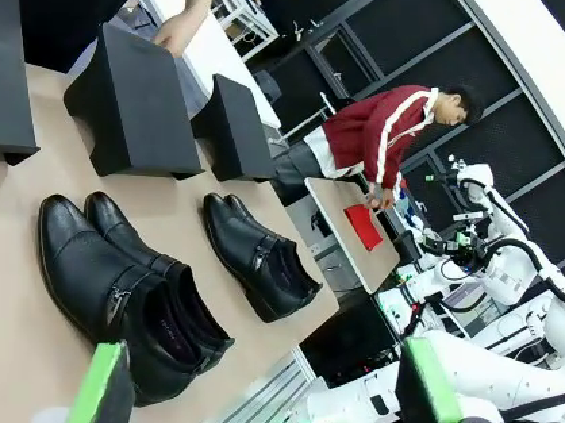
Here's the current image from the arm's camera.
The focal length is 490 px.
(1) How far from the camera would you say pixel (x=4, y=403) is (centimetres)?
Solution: 37
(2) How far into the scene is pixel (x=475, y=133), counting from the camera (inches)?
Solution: 174
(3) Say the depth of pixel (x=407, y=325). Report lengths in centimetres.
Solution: 213
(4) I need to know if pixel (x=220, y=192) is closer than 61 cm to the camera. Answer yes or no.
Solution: no
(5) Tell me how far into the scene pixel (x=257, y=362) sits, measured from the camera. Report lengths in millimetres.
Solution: 787
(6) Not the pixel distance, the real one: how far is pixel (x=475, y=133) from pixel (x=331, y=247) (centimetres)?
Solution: 293
